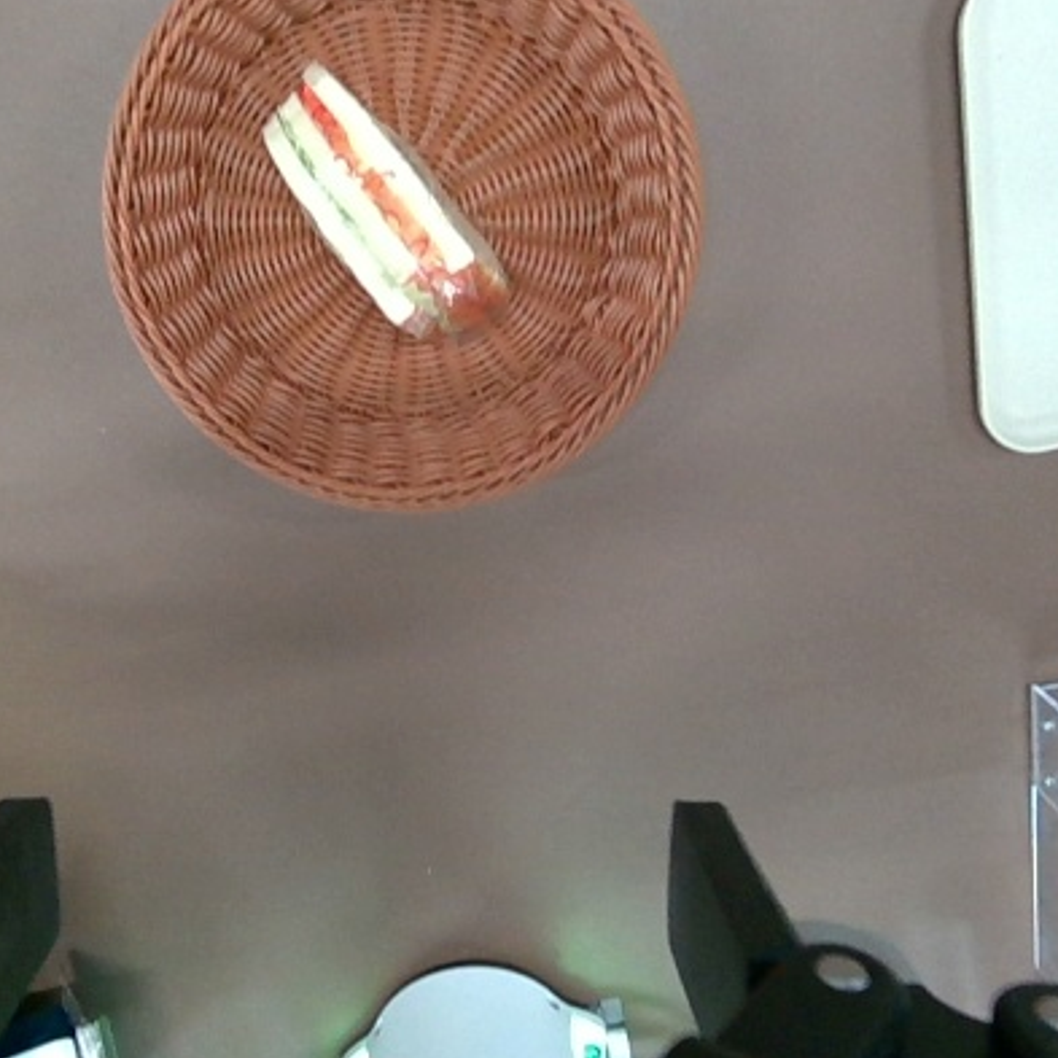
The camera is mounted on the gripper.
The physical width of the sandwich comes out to 2.1 inches.
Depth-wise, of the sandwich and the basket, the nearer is the sandwich.
